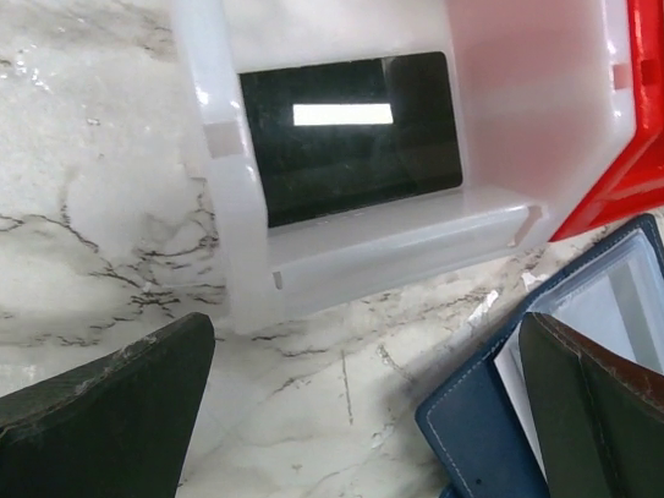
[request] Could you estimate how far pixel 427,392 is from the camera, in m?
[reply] 0.23 meters.
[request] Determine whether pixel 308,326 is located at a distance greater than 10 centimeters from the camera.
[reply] Yes.
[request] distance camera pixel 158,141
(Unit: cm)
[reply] 18 centimeters.
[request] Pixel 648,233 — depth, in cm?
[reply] 25 centimeters.
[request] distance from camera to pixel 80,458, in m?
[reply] 0.09 meters.
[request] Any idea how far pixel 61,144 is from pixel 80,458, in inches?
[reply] 5 inches.
